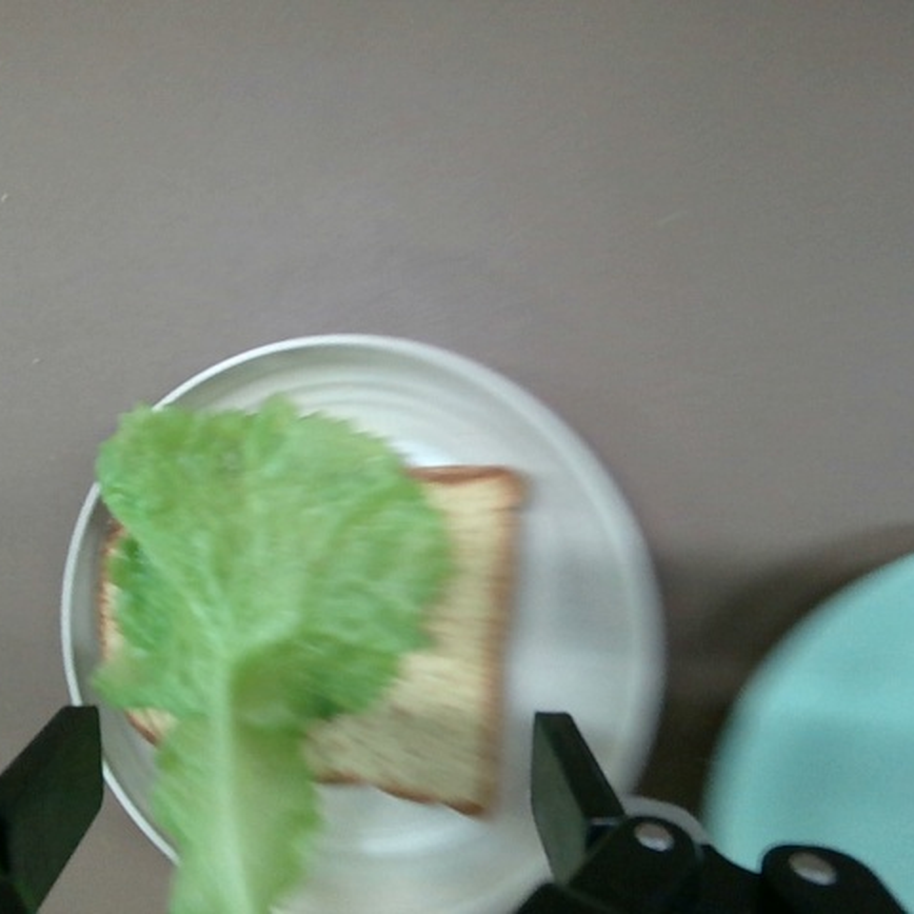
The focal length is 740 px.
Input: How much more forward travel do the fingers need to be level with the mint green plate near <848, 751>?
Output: 2.5 inches
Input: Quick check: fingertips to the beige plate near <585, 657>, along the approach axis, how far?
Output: 3.0 inches
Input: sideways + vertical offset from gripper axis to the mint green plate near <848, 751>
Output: right 6.4 inches, down 1.6 inches
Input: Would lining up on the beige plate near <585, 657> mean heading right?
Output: yes
